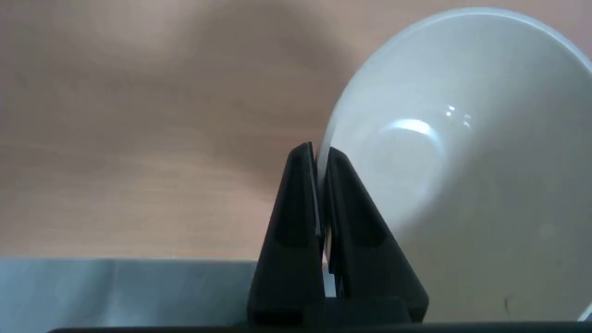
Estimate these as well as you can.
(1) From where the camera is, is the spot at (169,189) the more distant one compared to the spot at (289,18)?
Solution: no
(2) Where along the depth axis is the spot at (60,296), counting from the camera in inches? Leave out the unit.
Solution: 21.8
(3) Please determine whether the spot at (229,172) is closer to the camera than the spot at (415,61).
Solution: no
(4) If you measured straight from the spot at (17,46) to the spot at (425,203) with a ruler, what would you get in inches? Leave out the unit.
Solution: 10.3
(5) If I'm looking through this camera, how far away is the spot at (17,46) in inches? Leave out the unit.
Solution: 7.0
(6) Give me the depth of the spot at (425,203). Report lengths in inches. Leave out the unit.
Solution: 7.1
